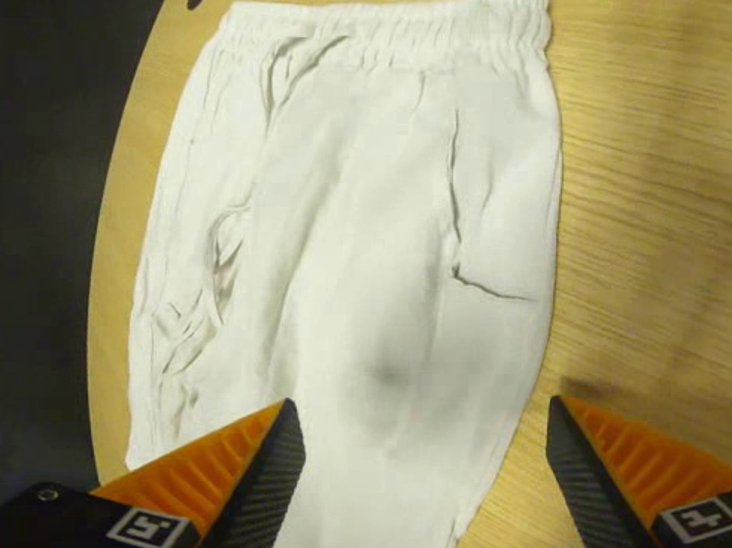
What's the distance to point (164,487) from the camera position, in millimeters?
96 millimeters
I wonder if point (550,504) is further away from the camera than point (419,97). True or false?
false
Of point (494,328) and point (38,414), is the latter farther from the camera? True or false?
true
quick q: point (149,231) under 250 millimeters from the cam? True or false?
false
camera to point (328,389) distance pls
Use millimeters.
225 millimeters
